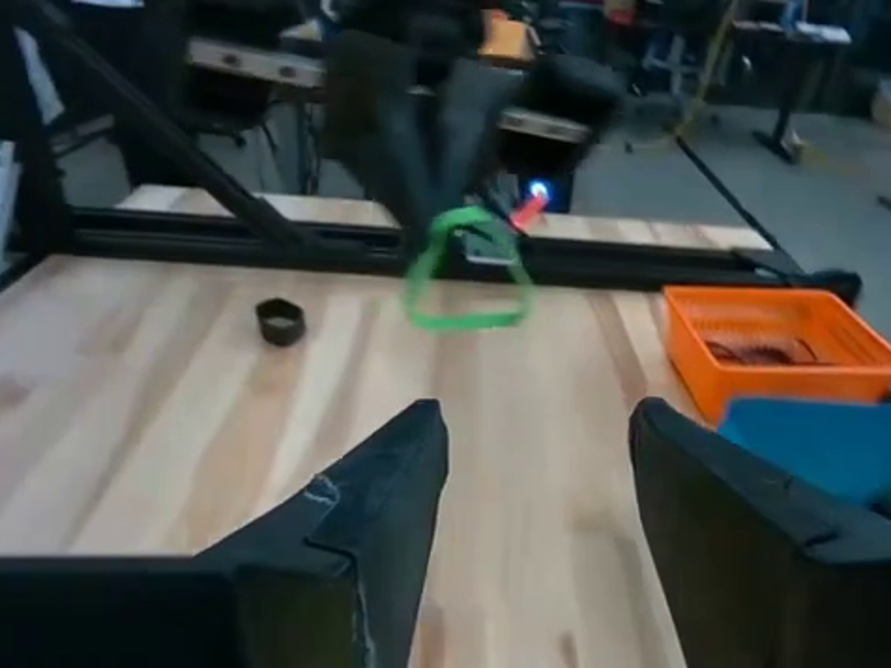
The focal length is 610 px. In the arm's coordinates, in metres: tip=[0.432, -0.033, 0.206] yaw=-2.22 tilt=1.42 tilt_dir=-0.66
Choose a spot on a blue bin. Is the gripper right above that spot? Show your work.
Blue bin: at (860, 450)
Going straight down, the gripper lands: below the image
Error right in the image ≈ 0.240 m
Error up in the image ≈ 0.208 m
Image right, in the arm's axes = (cos(yaw), sin(yaw)) = (cos(-2.22), sin(-2.22)) = (-0.605, -0.797)
Image up, in the arm's axes = (-sin(yaw), cos(yaw)) = (0.797, -0.605)
Move = error right · image right + error up · image up = 0.240 · (-0.605, -0.797) + 0.208 · (0.797, -0.605) = (0.021, -0.317) m
Target = tip + move = (0.432, -0.033) + (0.021, -0.317) = (0.453, -0.350) m
Length of the move = √(0.021² + (-0.317)²) = 0.318 m
Lined up (within 0.02 m)? 0.318 ≥ 0.02, so no
